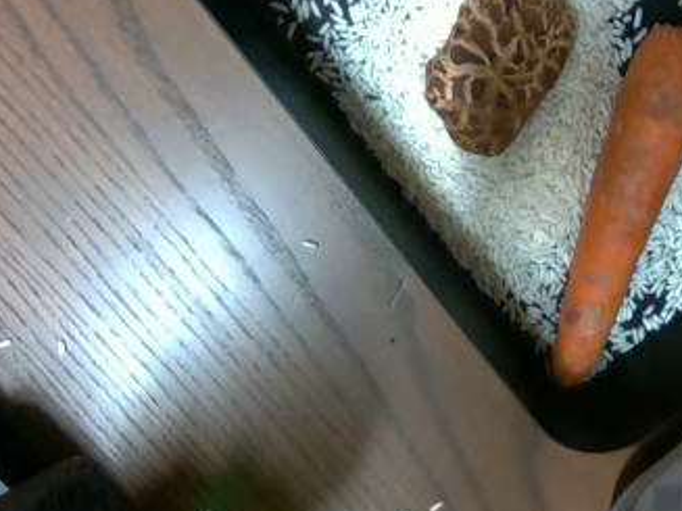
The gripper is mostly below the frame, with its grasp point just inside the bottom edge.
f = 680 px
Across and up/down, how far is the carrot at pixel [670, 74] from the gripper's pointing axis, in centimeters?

In gripper coordinates, pointing the fingers straight at the carrot at pixel [670, 74] calls for a shift of 7.8 centimeters to the right and 2.7 centimeters up.

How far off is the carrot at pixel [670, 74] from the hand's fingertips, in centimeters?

It measures 17.4 centimeters.

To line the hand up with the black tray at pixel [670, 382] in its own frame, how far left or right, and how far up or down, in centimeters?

Shift 9.2 centimeters to the right and 8.8 centimeters down.

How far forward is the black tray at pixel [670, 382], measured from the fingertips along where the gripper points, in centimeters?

14.2 centimeters or so.

